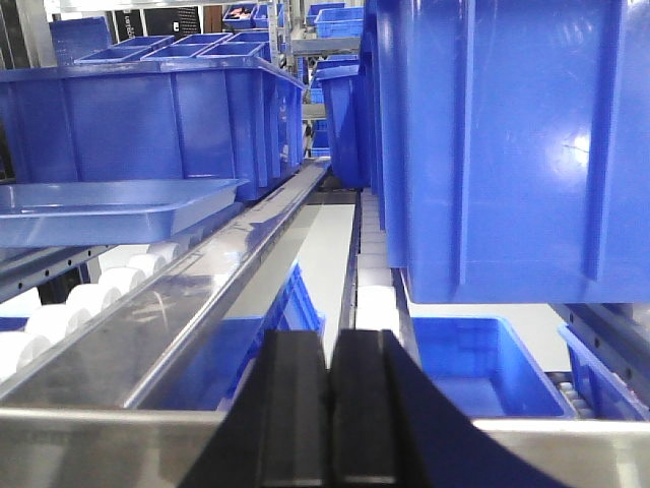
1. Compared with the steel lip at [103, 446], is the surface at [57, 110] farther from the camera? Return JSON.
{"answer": true}
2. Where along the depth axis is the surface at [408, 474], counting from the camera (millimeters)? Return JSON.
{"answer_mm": 70}
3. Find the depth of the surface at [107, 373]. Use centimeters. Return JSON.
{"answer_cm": 19.0}
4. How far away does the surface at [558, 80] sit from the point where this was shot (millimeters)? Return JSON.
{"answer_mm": 250}
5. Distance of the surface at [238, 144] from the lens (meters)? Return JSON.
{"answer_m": 0.622}
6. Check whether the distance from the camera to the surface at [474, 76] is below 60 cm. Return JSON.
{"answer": true}
